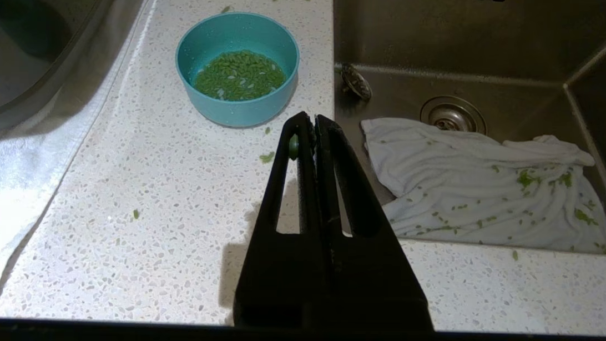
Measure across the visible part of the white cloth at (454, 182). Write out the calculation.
Physical span ~ 33.3 cm
Endpoints: (376, 176), (597, 194)
Apparent span = sqrt((597 - 376)**2 + (194 - 176)**2) = 222 px
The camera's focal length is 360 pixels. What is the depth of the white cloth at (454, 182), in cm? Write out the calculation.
Distance = focal length * physical span / apparent span = 360 * 33.3 / 222 = 54.0 cm
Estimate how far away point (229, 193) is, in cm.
29.0
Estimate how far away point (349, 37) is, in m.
0.566
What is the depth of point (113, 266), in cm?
26.0
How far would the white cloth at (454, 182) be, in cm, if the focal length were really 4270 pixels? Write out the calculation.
Distance = focal length * physical span / apparent span = 4270 * 33.3 / 222 = 640.5 cm
